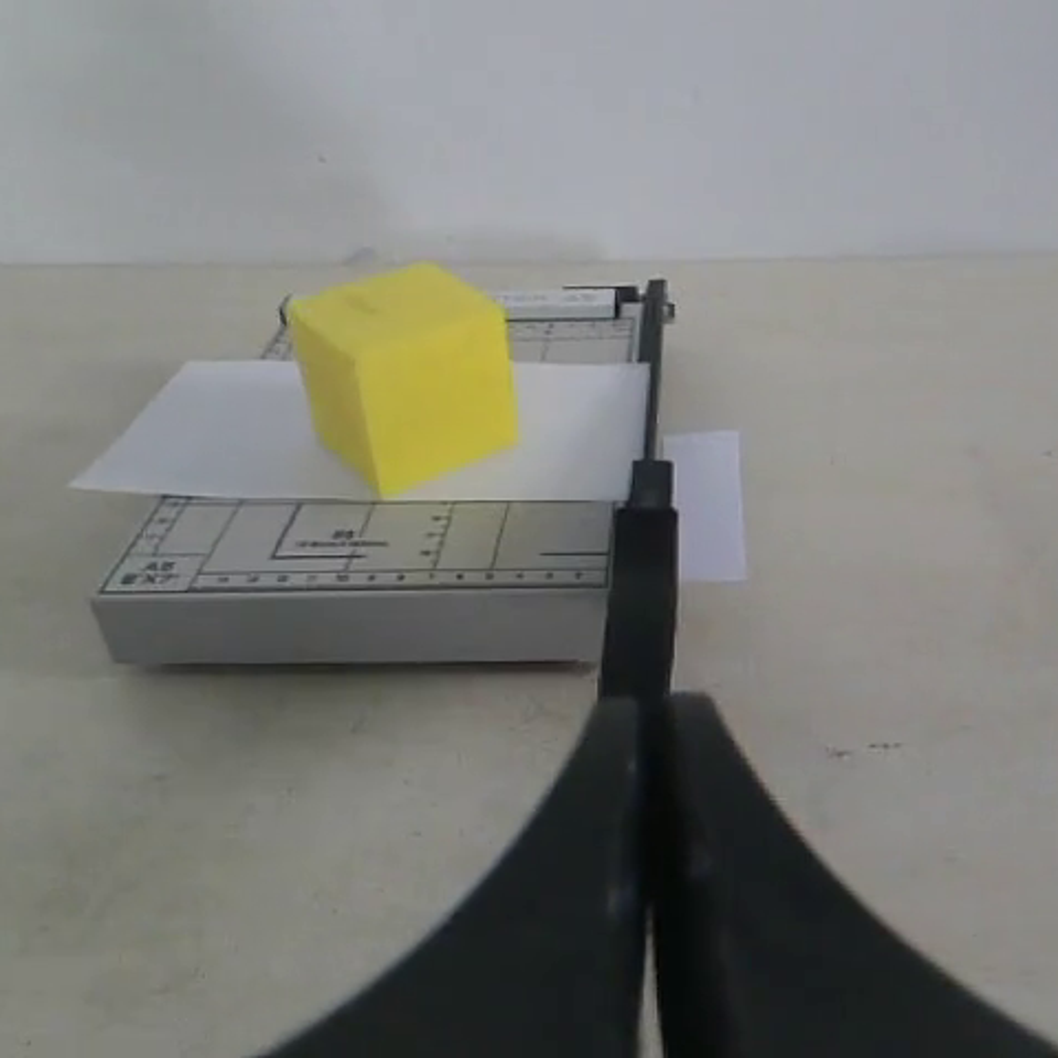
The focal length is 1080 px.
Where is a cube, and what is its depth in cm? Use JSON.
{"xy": [402, 351], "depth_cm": 37.8}
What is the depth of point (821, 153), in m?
0.626
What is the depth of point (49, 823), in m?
0.331
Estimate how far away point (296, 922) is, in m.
0.300
